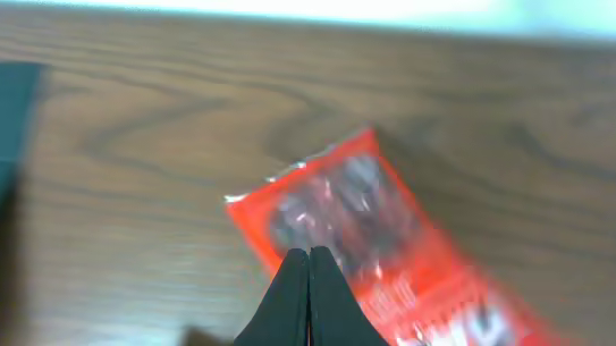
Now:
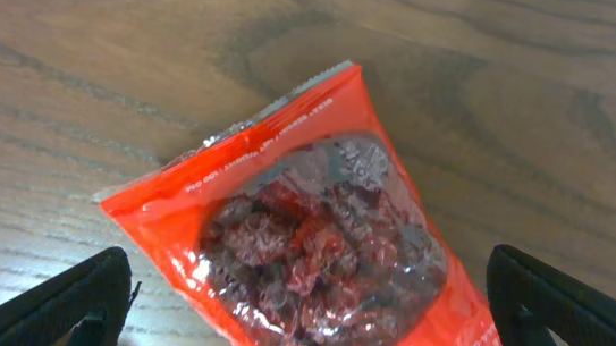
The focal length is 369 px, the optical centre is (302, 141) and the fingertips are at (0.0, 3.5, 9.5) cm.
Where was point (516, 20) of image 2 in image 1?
[454, 85]
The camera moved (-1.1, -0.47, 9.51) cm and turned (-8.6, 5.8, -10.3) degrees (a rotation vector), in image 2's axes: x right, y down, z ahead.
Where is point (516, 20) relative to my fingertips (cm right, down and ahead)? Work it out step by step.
Match in image 1: (454, 85)
Lens distortion: small
Without the rotation = (454, 85) rotated by (8.6, -5.8, 10.3) degrees = (428, 55)
Shift in x = 428 − 516 = -88 px
Pixels from centre = 428 − 302 = 126 px
Depth = (focal length × move right − pixels from centre × move ahead) ÷ shift = (369 × (-1.1) − 126 × 9.51) ÷ (-88) = (-405.9 − 1198.26) ÷ (-88) = -1604.16 ÷ (-88) = 18.2 cm
Right of the camera = (x − centre x) × depth ÷ focal length = (516 − 302) × 18.2 ÷ 369 = 10.6 cm
Down from the camera = (y − centre y) × depth ÷ focal length = (20 − 141) × 18.2 ÷ 369 = -6.0 cm
Offset = (right, down, depth) − fingertips = (10.6, -6.0, 18.2) − (0.0, 3.5, 9.5) = (10.6, -9.5, 8.7) cm
If I closed now, would that point be between the fingertips? no
